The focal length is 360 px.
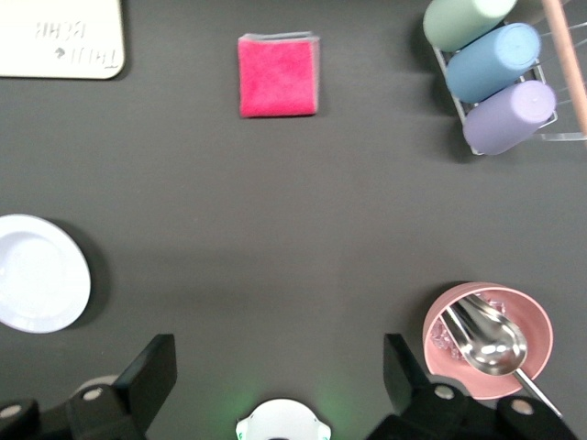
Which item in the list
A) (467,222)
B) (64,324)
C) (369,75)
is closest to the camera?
(369,75)

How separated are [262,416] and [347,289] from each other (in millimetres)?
297

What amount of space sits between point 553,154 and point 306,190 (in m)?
0.401

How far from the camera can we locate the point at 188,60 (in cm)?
56.1

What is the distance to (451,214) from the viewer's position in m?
0.596

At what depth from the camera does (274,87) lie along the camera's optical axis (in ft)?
1.791

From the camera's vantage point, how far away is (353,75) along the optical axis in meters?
0.553

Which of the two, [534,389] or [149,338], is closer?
[534,389]

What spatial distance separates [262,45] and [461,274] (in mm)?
502

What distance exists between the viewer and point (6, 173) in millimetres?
621

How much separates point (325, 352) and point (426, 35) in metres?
0.550

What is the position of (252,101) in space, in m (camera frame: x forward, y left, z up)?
(0.553, 0.068, 0.188)

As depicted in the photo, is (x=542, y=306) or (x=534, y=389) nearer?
(x=534, y=389)

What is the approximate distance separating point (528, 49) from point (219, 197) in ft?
1.555

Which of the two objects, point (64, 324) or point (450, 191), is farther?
point (64, 324)

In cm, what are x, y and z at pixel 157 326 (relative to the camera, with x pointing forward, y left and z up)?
(67.3, 26.5, -20.1)

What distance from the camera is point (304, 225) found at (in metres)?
0.613

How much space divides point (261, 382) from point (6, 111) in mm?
663

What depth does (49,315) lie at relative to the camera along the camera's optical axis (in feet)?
2.139

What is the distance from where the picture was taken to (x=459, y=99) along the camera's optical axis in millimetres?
500

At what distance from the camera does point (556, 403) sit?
66.5cm

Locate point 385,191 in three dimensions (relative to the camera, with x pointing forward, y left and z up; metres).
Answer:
(0.592, -0.149, 0.051)

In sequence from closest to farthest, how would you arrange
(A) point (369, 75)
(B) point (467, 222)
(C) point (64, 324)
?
1. (A) point (369, 75)
2. (B) point (467, 222)
3. (C) point (64, 324)
